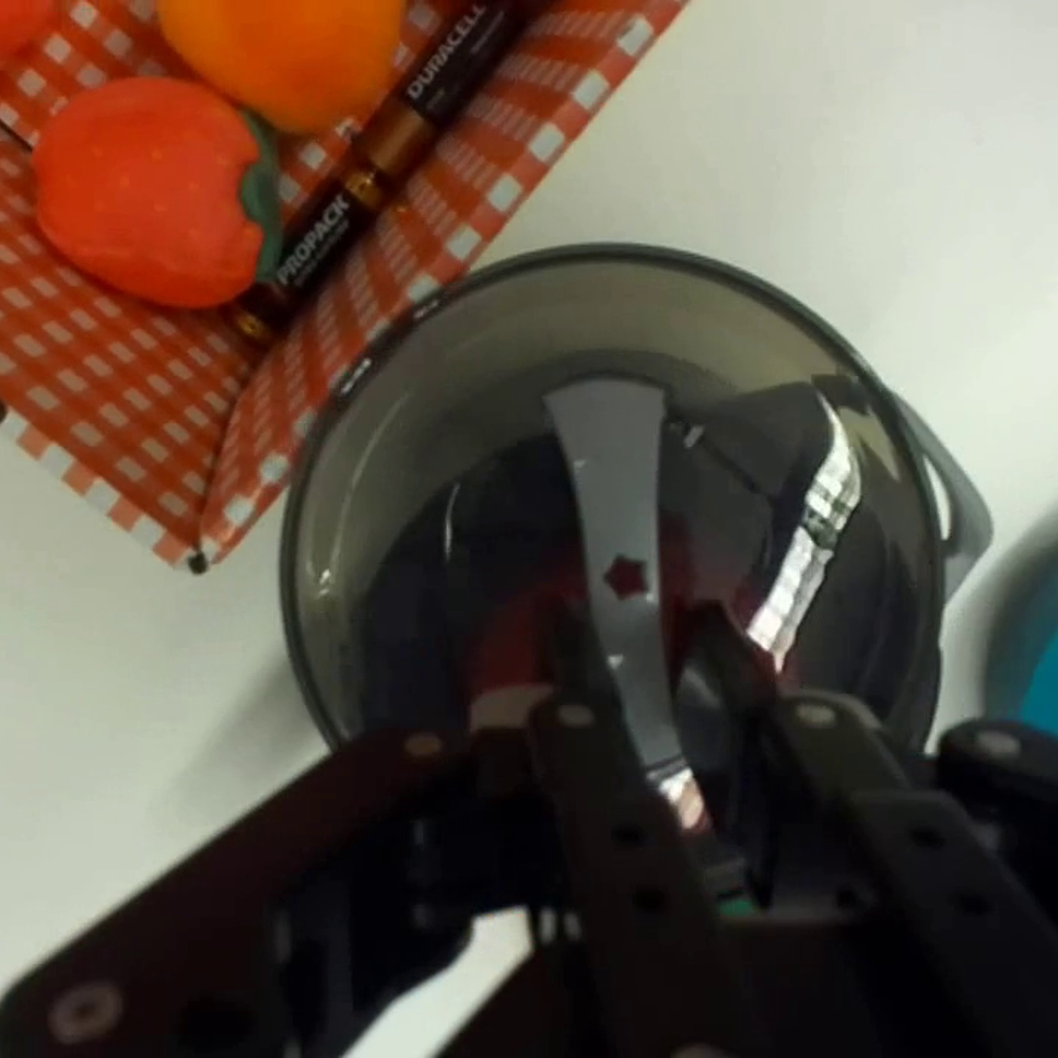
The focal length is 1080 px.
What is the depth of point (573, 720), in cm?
12.5
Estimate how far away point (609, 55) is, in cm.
17.1
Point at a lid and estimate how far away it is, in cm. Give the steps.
Position in the image: (609, 453)
Edge pixels: (301, 472), (939, 547)
Span in pixels = sqrt((939 - 301)**2 + (547 - 472)**2) = 642 px
True span ~ 10.7 cm
Distance = focal length * true span / span in pixels = 1080 * 10.7 / 642 = 18.0 cm
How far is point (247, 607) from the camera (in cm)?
30.1
